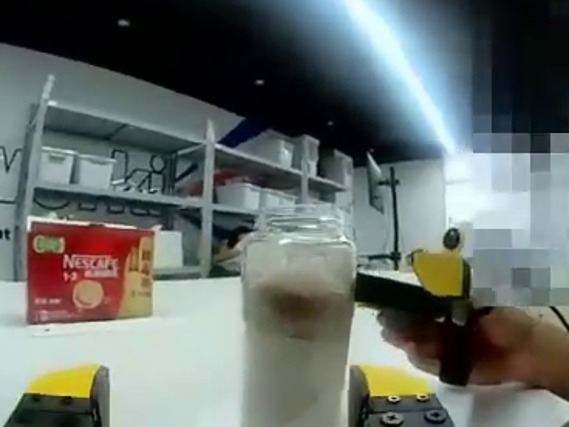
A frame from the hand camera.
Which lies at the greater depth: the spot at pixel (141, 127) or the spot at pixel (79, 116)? spot at pixel (141, 127)
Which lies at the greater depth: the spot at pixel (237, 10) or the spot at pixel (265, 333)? spot at pixel (237, 10)
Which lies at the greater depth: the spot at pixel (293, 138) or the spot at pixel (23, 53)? spot at pixel (293, 138)
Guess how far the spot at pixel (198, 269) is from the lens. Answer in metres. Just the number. 2.6
